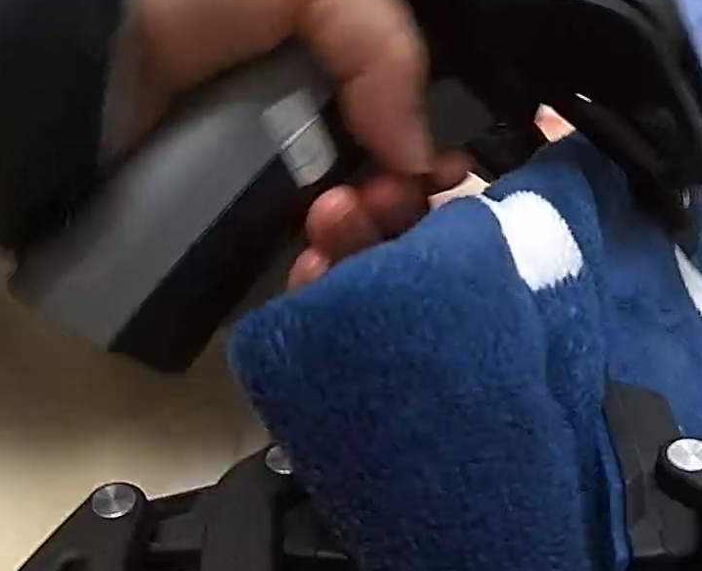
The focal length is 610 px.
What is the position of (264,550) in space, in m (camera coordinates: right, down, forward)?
(-0.012, 0.032, 0.068)

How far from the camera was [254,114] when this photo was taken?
0.14 meters

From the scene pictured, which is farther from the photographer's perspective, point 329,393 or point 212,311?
point 212,311

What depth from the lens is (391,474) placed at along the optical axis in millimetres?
68

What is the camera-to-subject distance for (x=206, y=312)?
14.0cm

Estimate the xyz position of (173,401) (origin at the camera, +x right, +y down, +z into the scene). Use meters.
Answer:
(-0.052, 0.034, 0.168)

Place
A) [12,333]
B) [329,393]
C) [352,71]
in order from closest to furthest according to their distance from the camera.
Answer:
1. [329,393]
2. [352,71]
3. [12,333]

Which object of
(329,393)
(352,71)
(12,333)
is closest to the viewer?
(329,393)

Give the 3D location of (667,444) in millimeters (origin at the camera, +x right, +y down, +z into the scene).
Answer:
(43, 24, 75)

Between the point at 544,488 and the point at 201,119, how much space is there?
11.0 cm

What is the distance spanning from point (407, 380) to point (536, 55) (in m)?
0.11

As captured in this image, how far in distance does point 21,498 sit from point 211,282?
7.7 cm

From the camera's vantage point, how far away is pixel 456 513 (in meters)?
0.07

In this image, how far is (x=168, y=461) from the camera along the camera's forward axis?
155mm

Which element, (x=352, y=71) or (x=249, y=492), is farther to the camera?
(x=352, y=71)

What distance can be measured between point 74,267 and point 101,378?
1.89 inches

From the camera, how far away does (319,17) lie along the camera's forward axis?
4.97 inches

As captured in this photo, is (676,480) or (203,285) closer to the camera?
(676,480)

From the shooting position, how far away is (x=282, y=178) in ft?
0.46

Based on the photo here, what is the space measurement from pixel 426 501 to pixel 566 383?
30mm

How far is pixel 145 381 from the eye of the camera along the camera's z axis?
168 millimetres

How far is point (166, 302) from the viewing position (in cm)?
13.1
